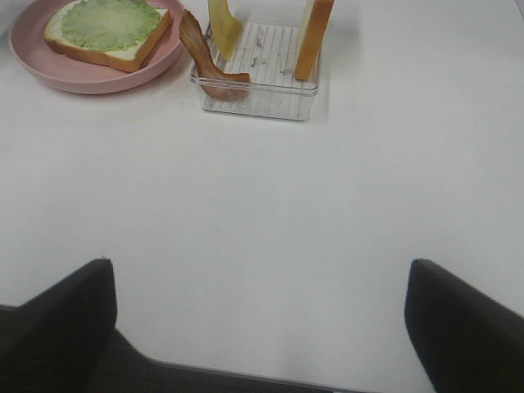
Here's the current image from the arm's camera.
Input: A crop window starts centred on the image; to move it farther from the white bread slice located at [128, 60], should it slide right or left?
Output: right
Input: If the photo were rotated 180 degrees, which side of the yellow cheese slice located at [226, 28] would the white bread slice located at [128, 60] be on, left or right?
Output: right
